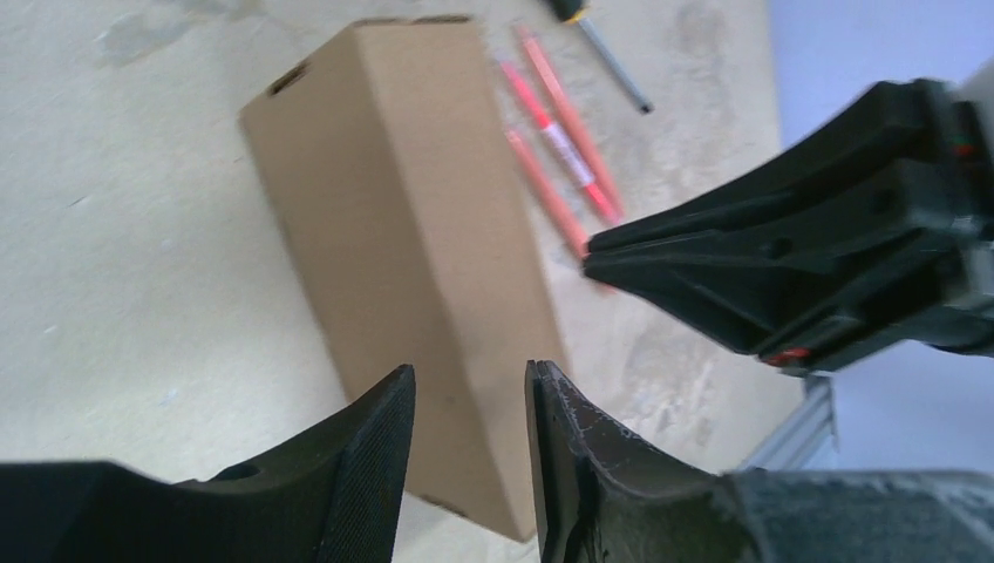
Prompt: Give the distance from the end effector fingertips to the box @ (385, 161).
Response: 68 mm in a straight line.

